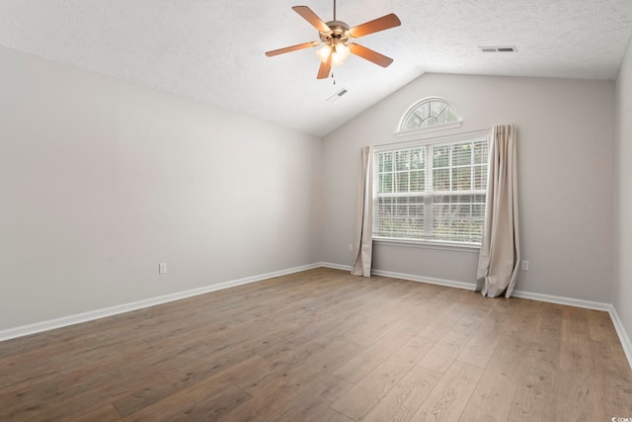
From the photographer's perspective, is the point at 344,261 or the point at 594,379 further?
the point at 344,261

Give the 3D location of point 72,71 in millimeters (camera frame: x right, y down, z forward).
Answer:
(-2434, -1392, 3031)

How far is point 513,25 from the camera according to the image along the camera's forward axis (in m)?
2.76

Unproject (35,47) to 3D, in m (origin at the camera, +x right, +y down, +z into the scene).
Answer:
(-2.54, -1.47, 2.74)

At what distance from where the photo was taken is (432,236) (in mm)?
4730

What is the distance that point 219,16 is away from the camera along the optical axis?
2799mm

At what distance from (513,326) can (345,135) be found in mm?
3964

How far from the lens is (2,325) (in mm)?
2639

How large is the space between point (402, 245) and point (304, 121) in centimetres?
268

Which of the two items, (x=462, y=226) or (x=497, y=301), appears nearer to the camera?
(x=497, y=301)

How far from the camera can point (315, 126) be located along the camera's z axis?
18.1 feet

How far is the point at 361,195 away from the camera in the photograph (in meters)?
5.31

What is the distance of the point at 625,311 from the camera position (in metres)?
2.58

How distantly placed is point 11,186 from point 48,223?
1.39 ft

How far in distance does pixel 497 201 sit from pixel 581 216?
0.87 meters

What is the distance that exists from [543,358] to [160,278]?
3882mm

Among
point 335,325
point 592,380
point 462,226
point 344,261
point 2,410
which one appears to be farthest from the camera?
point 344,261

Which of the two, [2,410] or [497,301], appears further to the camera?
[497,301]

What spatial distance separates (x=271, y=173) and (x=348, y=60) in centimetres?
212

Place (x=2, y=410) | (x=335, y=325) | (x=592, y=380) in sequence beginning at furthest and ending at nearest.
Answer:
1. (x=335, y=325)
2. (x=592, y=380)
3. (x=2, y=410)

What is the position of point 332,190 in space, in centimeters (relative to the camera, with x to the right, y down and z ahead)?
(32, -40, 587)

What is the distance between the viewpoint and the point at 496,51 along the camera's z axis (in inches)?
133

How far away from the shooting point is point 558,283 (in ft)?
12.1
